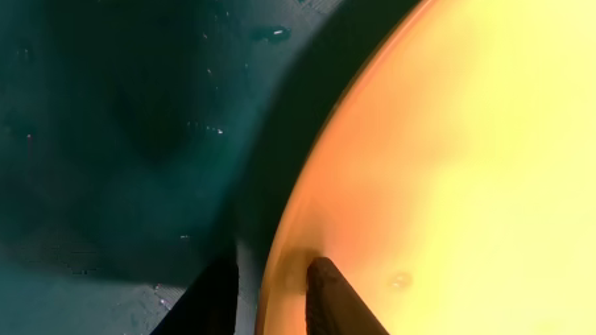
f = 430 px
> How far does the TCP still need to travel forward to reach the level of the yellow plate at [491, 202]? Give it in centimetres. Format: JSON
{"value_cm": 1.0}
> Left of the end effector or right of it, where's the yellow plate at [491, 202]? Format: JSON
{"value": "right"}
